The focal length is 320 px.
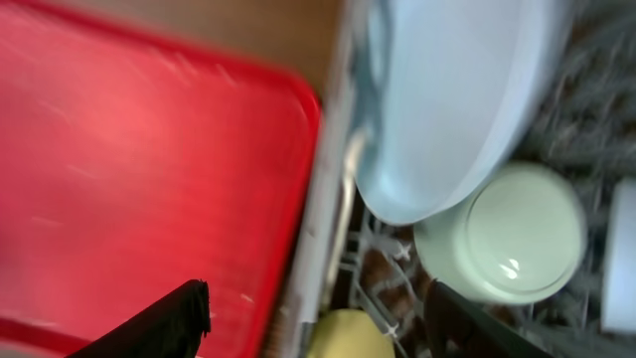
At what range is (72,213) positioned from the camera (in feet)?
0.984

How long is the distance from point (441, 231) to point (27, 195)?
370 millimetres

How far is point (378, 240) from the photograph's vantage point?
29.9cm

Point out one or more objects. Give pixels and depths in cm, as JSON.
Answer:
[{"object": "pale-green bowl", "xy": [512, 234], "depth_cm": 23.0}]

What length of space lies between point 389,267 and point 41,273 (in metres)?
0.319

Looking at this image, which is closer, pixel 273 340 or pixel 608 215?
pixel 608 215

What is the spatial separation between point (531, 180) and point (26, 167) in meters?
0.437

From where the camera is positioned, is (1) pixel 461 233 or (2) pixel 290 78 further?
(2) pixel 290 78

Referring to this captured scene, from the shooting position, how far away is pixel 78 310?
0.953 ft

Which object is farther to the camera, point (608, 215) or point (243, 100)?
point (243, 100)

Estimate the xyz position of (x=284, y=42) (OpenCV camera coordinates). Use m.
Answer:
(-0.031, -0.141, 0.333)

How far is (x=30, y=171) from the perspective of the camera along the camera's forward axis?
0.301 m

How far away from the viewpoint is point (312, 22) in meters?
0.337

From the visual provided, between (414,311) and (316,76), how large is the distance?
24.7 centimetres

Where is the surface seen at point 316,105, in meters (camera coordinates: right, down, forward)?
(0.002, -0.072, 0.323)

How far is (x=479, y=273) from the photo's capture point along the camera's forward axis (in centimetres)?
22.9

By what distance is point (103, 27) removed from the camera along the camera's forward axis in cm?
31.7

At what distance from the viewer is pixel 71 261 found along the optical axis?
0.295 meters
